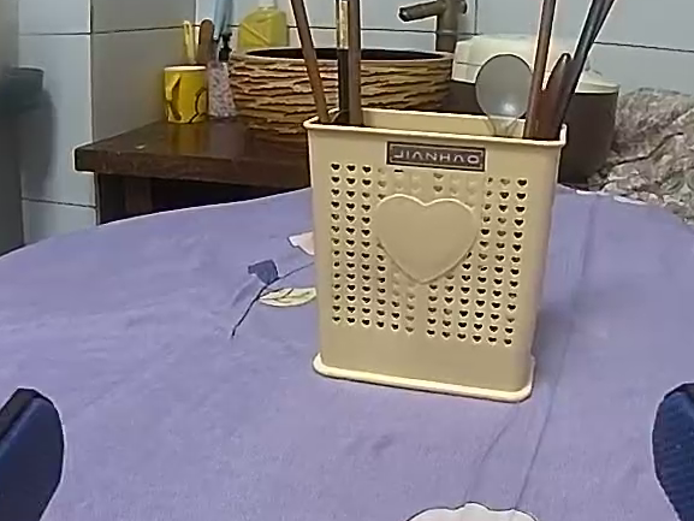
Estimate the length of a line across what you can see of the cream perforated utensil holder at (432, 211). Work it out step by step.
True span ≈ 13.0 cm
Edge pixels: (314, 236), (544, 264)
Span in pixels = √((544 - 314)² + (264 - 236)²) = 232 px
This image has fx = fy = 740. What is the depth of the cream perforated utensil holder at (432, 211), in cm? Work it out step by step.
Distance from the camera = focal length × true span / span in pixels = 740 × 13.0 / 232 = 41.5 cm
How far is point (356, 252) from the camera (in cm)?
41.6
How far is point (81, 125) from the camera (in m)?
1.193
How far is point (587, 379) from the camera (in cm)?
43.1
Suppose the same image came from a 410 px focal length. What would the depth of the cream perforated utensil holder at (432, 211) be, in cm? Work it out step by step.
Distance from the camera = focal length × true span / span in pixels = 410 × 13.0 / 232 = 23.0 cm
